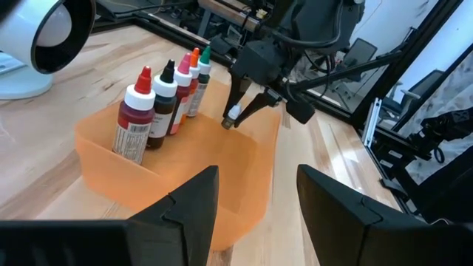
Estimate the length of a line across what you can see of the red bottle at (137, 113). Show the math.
Real span ≈ 3.3 cm
Edges: (119, 109), (153, 118)
Span in the image = √((153 − 119)² + (118 − 109)²) = 35 px
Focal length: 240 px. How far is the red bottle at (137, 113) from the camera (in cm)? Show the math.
Distance = focal length × real span ÷ span in the image = 240 × 3.3 ÷ 35 = 22.6 cm
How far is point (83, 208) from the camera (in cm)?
22.5
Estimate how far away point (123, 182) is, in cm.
22.0
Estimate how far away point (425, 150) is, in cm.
76.7
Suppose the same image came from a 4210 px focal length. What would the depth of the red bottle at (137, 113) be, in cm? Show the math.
Distance = focal length × real span ÷ span in the image = 4210 × 3.3 ÷ 35 = 396.9 cm
